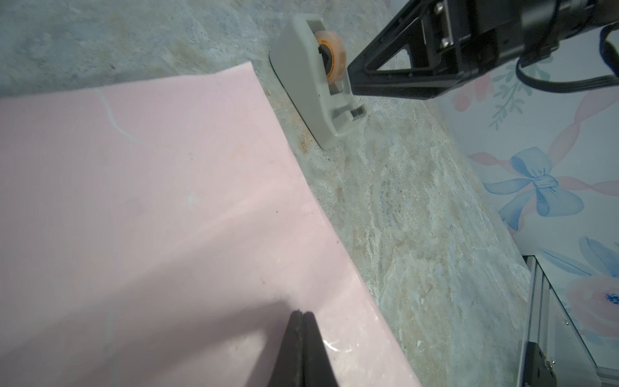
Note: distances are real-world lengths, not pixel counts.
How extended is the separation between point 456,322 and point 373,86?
296 mm

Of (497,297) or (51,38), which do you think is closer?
(51,38)

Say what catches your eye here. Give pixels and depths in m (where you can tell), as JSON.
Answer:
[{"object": "pink paper", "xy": [151, 201]}, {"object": "tape dispenser", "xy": [314, 100], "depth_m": 0.219}]

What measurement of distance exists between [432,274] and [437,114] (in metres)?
0.309

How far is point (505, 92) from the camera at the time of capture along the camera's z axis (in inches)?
16.65

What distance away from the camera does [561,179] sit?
1.368 feet

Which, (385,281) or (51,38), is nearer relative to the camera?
(51,38)

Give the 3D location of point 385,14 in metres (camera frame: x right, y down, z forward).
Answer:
(0.163, -0.347, 0.438)

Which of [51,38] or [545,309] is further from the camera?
[545,309]

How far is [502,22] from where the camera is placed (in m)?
0.140

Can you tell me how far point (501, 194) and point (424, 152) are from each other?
0.278m

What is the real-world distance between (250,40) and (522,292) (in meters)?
0.600

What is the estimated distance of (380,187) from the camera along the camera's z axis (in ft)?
0.913

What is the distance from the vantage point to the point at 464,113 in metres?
0.478

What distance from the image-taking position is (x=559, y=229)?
0.447 m

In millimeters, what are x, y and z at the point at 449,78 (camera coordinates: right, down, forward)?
(107, -82, 159)

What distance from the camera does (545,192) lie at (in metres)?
0.438

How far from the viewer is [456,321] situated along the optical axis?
0.284 m
